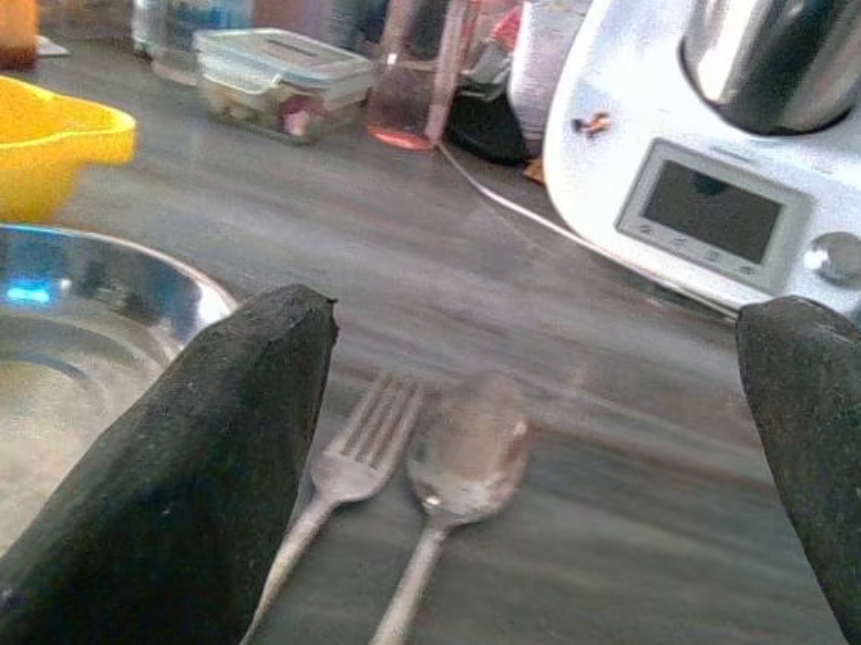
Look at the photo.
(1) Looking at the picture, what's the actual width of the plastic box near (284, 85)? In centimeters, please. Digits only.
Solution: 13.0
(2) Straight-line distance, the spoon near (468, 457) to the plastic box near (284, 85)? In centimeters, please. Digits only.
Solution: 33.7
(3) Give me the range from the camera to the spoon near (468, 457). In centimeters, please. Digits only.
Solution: 23.7
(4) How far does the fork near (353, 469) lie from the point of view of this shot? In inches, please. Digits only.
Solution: 8.3
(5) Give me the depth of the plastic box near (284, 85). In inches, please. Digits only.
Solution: 17.9
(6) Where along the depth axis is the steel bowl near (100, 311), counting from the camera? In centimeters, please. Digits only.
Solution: 22.8
